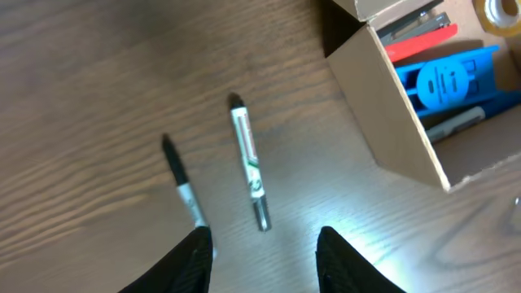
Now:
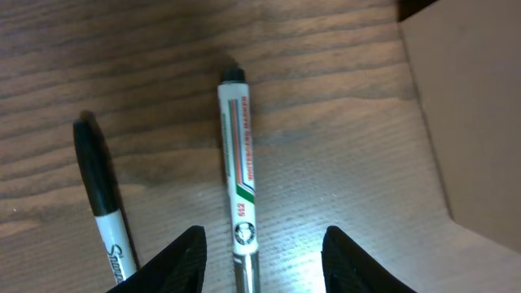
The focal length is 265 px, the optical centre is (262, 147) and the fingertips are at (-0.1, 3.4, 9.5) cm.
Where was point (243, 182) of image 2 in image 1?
[251, 158]
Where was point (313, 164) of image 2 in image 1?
[290, 144]
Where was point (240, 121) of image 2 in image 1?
[245, 126]
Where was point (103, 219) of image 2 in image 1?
[182, 186]
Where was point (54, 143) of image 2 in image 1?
[151, 152]
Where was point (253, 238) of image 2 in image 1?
[261, 187]
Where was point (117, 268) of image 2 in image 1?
[192, 211]
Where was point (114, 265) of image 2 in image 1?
[190, 210]
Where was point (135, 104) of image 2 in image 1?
[188, 126]
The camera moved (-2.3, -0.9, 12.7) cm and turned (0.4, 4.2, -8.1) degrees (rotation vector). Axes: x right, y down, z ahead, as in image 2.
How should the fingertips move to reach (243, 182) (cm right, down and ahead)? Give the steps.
Match in image 1: (251, 158)
Lens distortion: small
With the camera's turn undone = (251, 158) rotated by (-0.4, -4.2, 8.1) degrees = (230, 157)
Parallax in y = 157 - 182 = -25 px
Pixels from centre = 157 - 147 = 10 px
Depth = (focal length * move down - pixels from centre * move ahead) / parallax = (265 * (-0.9) - 10 * 12.7) / (-25) = (-238.5 - 127) / (-25) = -365.5 / (-25) = 14.6 cm
Right of the camera = (x - centre x) * depth / focal length = (243 - 262) * 14.6 / 265 = -1.0 cm
Down from the camera = (y - centre y) * depth / focal length = (182 - 147) * 14.6 / 265 = 1.9 cm
From the fingertips = (right, down, depth) - fingertips = (-1.0, 1.9, 14.6) - (-0.1, 3.4, 9.5) = (-0.9, -1.5, 5.1) cm
Between the fingers? no
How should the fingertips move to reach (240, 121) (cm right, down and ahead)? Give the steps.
Match in image 1: (245, 126)
Lens distortion: small
With the camera's turn undone = (245, 126) rotated by (-0.4, -4.2, 8.1) degrees = (228, 124)
Parallax in x = 228 - 240 = -12 px
Pixels from centre = 228 - 262 = -34 px
Depth = (focal length * move right - pixels from centre * move ahead) / parallax = (265 * (-2.3) - (-34) * 12.7) / (-12) = (-609.5 - (-431.8)) / (-12) = -177.7 / (-12) = 14.8 cm
Right of the camera = (x - centre x) * depth / focal length = (240 - 262) * 14.8 / 265 = -1.2 cm
Down from the camera = (y - centre y) * depth / focal length = (121 - 147) * 14.8 / 265 = -1.5 cm
From the fingertips = (right, down, depth) - fingertips = (-1.2, -1.5, 14.8) - (-0.1, 3.4, 9.5) = (-1.1, -4.9, 5.3) cm
Between the fingers? no
